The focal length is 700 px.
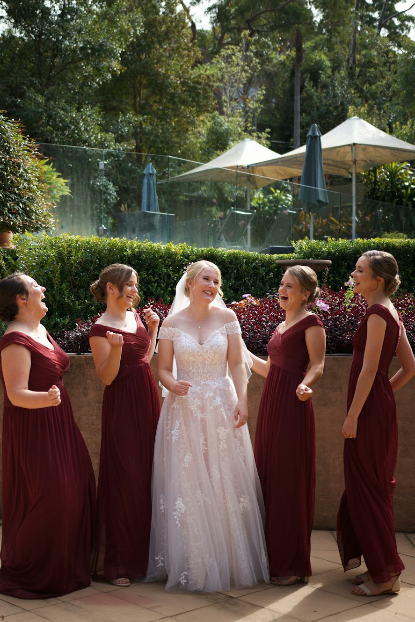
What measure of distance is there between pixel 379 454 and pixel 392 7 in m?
42.1

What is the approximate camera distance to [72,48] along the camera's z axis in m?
20.3

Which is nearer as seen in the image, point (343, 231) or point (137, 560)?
point (137, 560)

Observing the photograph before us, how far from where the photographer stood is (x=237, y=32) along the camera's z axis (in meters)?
34.6

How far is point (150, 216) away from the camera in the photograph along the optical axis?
12.4 m

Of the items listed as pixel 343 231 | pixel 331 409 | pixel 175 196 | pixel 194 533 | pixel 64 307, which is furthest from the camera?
pixel 343 231

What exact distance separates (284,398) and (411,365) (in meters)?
0.86

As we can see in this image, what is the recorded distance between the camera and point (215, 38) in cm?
3405

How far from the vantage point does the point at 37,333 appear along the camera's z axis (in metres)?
4.26

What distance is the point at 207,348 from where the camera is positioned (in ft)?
14.7

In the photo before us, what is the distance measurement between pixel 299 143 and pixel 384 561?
104 ft

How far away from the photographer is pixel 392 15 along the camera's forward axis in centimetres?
4003

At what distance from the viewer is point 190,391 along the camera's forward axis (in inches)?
175

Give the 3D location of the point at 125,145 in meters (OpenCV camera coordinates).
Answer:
(-2.55, -5.14, 21.61)

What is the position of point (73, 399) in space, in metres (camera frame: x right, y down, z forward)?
(-1.12, 0.74, 5.80)

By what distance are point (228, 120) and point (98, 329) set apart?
24.9 m

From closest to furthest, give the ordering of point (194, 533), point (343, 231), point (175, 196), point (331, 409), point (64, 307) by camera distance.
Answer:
1. point (194, 533)
2. point (331, 409)
3. point (64, 307)
4. point (175, 196)
5. point (343, 231)

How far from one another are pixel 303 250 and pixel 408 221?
7167 mm

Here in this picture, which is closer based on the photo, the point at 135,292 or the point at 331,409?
the point at 135,292

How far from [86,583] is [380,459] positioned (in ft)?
6.47

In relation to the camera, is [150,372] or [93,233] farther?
[93,233]

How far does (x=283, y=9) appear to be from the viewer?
113 ft

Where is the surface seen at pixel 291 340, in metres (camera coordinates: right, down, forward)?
(0.54, 0.19, 4.52)
